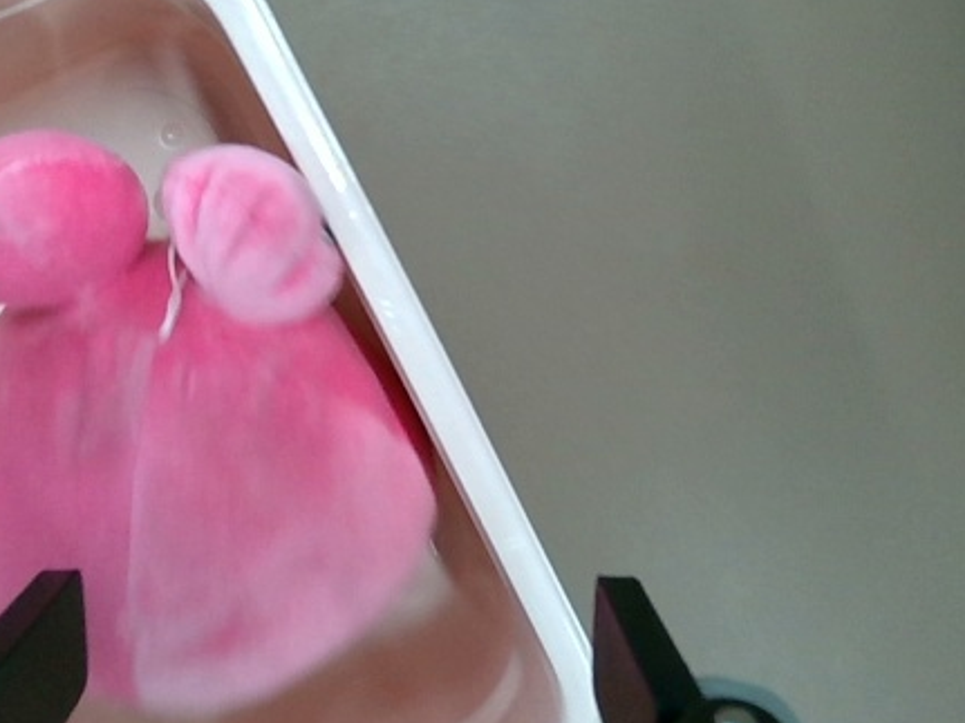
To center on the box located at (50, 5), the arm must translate left.
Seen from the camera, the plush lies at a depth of 23.2 centimetres.
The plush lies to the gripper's left.
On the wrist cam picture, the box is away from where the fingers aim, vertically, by 13.7 centimetres up.
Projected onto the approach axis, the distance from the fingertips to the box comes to 14.0 centimetres.
